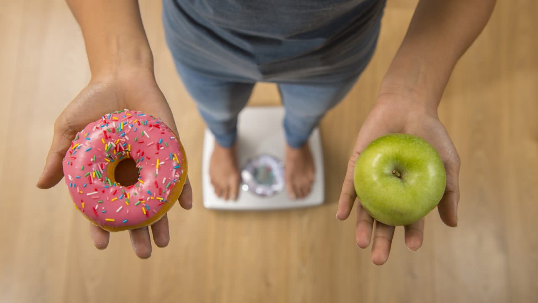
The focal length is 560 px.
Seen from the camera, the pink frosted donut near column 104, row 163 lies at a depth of 18.3 inches.
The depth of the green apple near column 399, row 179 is 17.6 inches.
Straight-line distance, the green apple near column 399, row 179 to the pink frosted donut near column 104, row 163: 9.6 inches.
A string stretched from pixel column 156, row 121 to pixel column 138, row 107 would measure 1.0 inches.
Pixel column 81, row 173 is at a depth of 17.8 inches.
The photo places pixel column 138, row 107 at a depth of 19.0 inches.
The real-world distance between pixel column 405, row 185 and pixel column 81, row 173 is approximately 10.3 inches.
